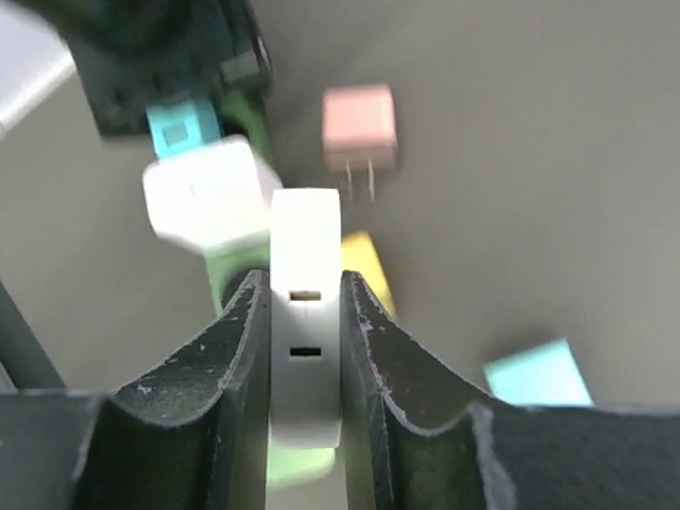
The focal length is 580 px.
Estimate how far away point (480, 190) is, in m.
0.33
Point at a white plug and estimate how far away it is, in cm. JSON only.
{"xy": [306, 214], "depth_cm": 13.8}
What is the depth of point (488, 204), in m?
0.33
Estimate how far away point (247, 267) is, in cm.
31.3
